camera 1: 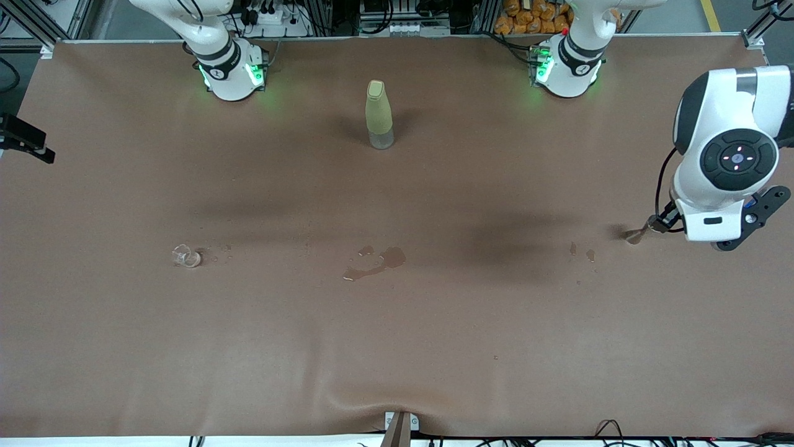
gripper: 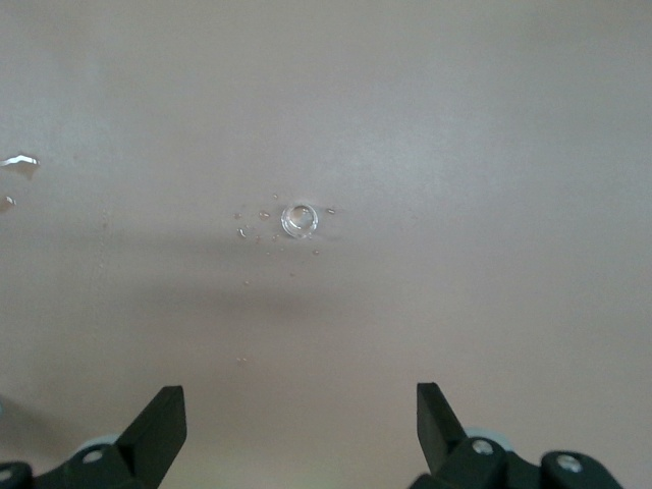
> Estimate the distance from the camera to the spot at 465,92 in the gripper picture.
Around 602 mm.
